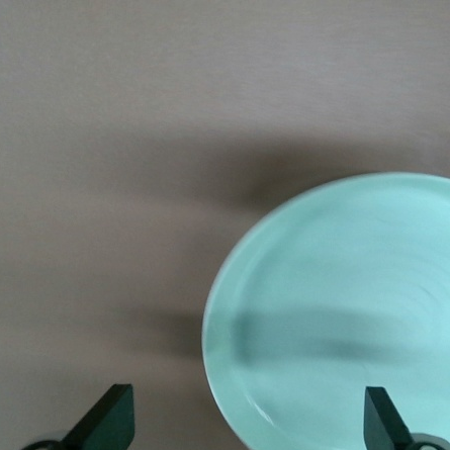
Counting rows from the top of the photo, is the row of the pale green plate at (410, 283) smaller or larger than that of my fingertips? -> The row number is smaller for the pale green plate at (410, 283).
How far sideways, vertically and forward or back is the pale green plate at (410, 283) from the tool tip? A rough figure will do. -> The fingertips need to go 8 cm to the right, 4 cm up and 4 cm forward.
